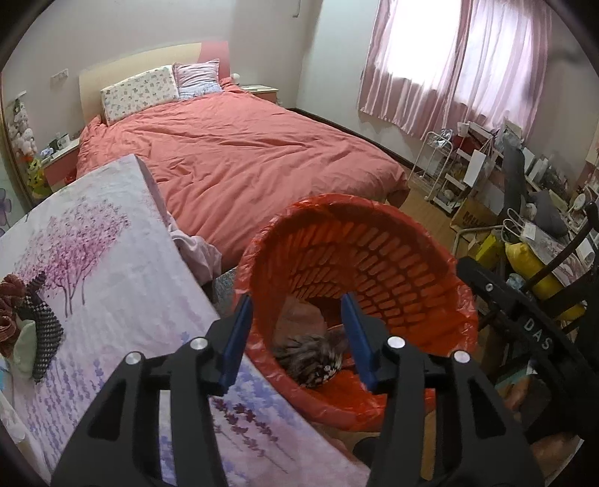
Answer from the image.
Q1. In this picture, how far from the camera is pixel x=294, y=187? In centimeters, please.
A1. 72 centimeters

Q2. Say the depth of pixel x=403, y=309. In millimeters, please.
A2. 334 millimeters

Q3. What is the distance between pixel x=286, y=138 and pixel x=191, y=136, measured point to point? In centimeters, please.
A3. 48 centimeters

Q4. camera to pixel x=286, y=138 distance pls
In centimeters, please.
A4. 101 centimeters

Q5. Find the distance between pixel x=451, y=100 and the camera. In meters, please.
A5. 1.34 meters

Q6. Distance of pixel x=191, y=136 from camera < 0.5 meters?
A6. no

